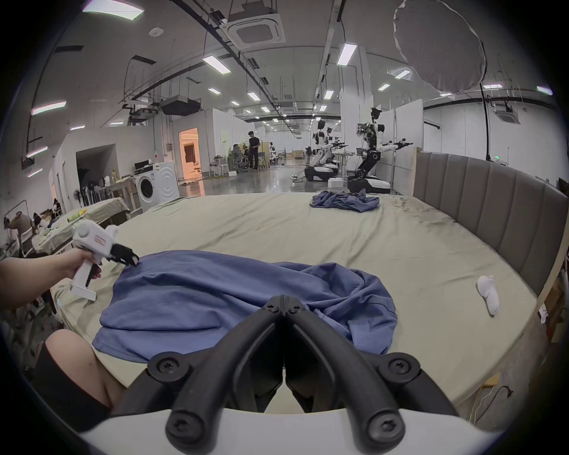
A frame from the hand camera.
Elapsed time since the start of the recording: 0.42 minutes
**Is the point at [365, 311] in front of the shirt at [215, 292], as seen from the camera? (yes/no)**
yes

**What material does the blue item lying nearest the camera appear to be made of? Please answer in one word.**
Fabric

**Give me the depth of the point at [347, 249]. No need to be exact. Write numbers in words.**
forty-five centimetres

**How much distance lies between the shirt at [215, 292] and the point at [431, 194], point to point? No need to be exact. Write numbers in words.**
one hundred twenty-two centimetres

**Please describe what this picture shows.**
A hand-held gripper is being used on a blue cloth spread over a bed with a pale cover, in a large workshop-like room with robots and other equipment in the background.

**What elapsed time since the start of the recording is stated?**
The stated elapsed time is 0.42 minutes.

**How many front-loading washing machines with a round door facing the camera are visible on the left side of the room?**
One washing machine

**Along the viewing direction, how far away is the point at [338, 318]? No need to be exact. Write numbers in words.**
twenty-three centimetres

